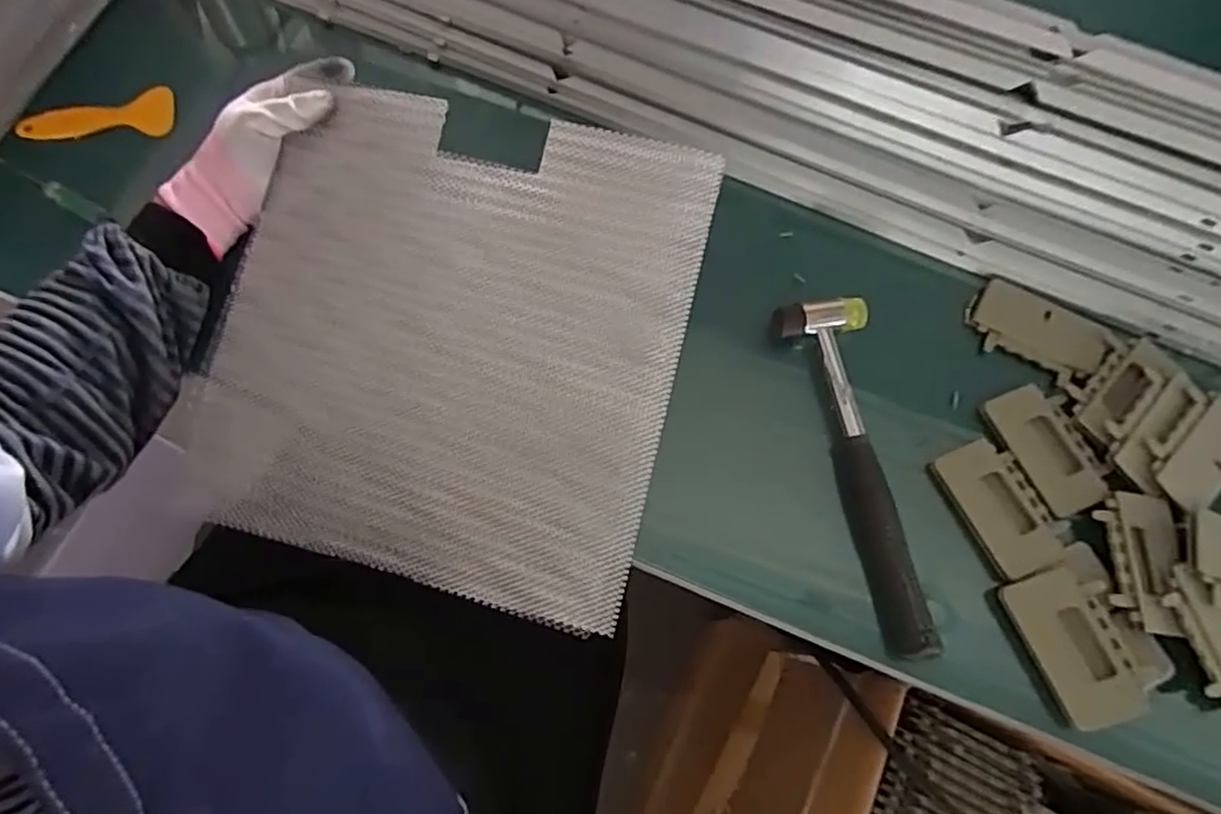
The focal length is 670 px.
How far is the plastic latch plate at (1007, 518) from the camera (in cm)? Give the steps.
Edges: (961, 445), (1043, 570)
Physical size ≈ 9.7 cm
Size in the image = √((1043 - 961)² + (570 - 445)²) = 149 px
Distance = focal length × physical size / size in the image = 670 × 9.7 / 149 = 43.6 cm
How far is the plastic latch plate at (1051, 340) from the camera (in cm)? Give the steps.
Edges: (971, 303), (1101, 367)
Physical size ≈ 10.3 cm
Size in the image = √((1101 - 971)² + (367 - 303)²) = 145 px
Distance = focal length × physical size / size in the image = 670 × 10.3 / 145 = 47.6 cm
